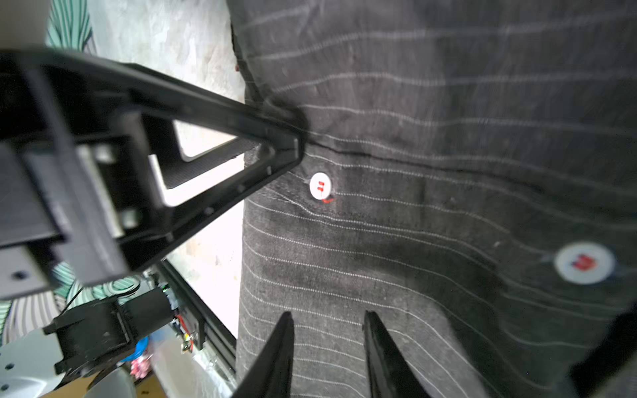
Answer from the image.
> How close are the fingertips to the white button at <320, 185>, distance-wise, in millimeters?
60 millimeters.
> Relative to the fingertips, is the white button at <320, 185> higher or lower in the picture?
Higher.
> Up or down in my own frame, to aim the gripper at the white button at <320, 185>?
Up.
